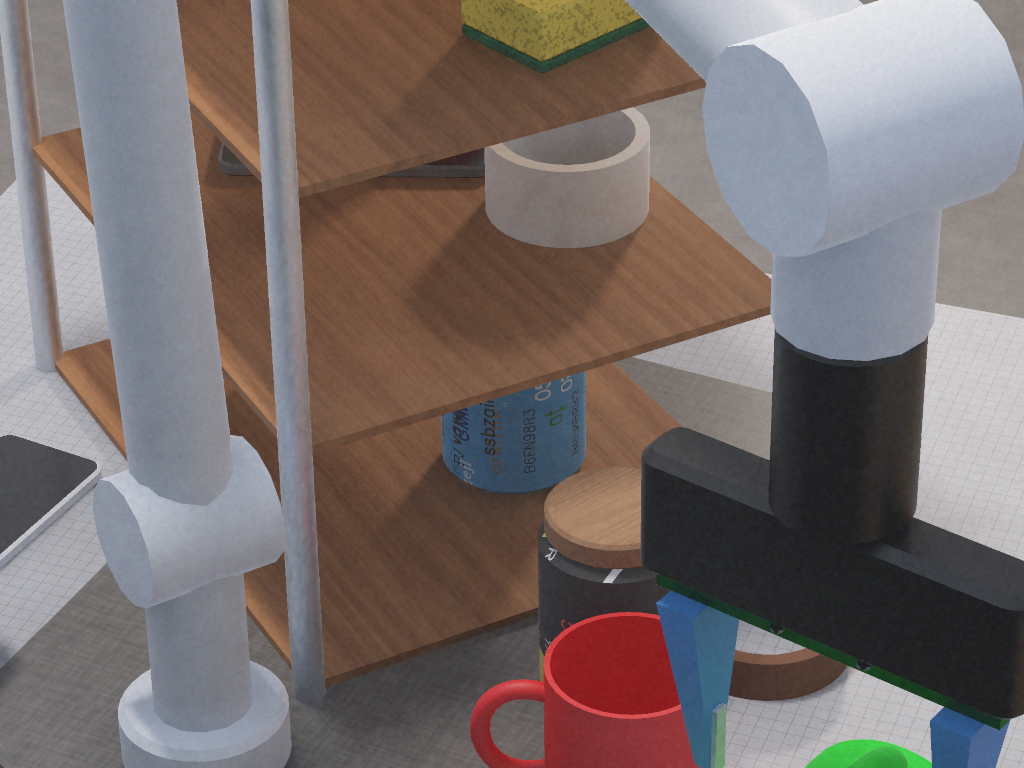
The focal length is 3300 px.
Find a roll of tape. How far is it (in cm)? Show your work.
Location: (572, 182)
Edges: (486, 211), (649, 167)
Size in the image = sqrt((649 - 486)^2 + (211 - 167)^2) = 169 px
Actual size: about 9.4 cm
Depth = focal length * actual size / size in the image = 3300 * 9.4 / 169 = 183.6 cm
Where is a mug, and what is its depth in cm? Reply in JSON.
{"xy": [603, 680], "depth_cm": 166.6}
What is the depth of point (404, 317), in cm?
175.6
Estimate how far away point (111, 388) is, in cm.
197.3
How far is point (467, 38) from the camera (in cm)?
170.2
